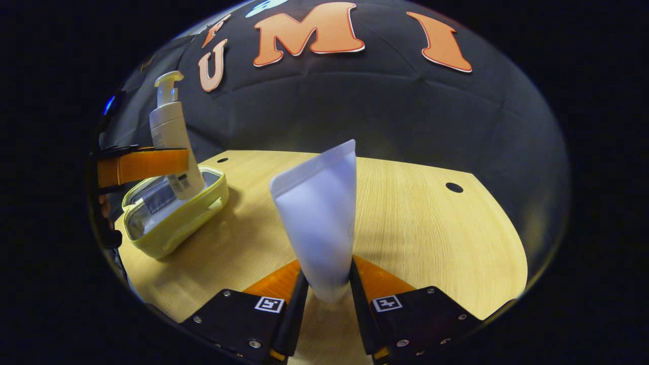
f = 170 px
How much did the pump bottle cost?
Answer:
Can't tell from the photo.
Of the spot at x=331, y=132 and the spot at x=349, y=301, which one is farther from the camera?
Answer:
spot at x=331, y=132
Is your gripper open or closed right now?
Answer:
It is closed around an object, with that object keeping the fingers apart.
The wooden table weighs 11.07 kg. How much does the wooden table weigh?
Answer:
The wooden table weighs 11.07 kg.
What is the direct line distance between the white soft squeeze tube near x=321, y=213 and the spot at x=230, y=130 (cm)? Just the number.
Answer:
70.0
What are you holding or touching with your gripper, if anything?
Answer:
A white squeeze tube.
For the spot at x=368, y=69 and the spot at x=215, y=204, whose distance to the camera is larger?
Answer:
spot at x=368, y=69
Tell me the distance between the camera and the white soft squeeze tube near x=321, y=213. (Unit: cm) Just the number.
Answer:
7.1
